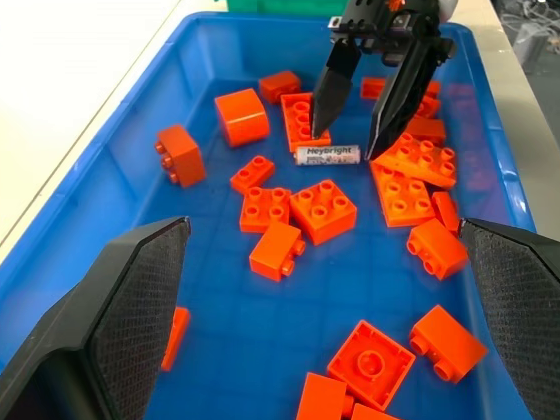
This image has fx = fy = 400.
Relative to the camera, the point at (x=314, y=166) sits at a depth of 274mm.
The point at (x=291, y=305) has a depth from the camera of 211mm.
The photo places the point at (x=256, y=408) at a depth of 181mm.
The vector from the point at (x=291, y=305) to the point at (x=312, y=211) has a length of 54mm.
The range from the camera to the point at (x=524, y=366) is 73mm.
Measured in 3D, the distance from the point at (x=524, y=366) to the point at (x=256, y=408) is 136mm.
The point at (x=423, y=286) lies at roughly 213mm from the camera.
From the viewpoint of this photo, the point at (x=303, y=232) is 240mm away.
